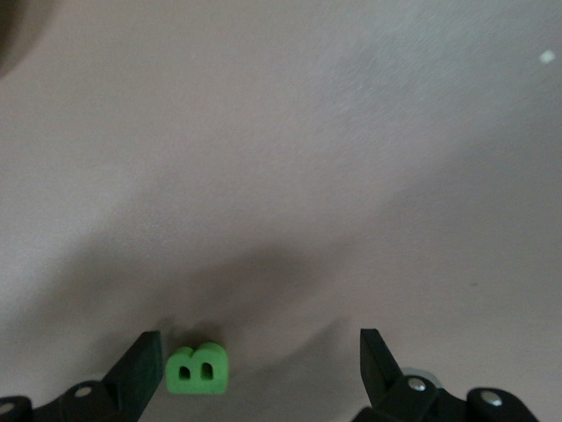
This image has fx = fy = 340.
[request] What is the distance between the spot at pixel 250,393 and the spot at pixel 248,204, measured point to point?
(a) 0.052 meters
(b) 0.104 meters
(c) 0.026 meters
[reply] b
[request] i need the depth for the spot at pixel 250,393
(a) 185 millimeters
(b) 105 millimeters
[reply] a
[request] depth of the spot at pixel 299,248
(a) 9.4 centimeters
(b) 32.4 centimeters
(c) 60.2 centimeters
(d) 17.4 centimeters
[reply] d
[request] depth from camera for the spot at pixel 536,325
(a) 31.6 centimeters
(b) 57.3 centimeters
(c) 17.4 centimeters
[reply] c
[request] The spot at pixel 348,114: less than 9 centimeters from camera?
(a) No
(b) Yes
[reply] a
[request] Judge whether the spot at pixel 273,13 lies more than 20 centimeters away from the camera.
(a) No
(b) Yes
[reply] a
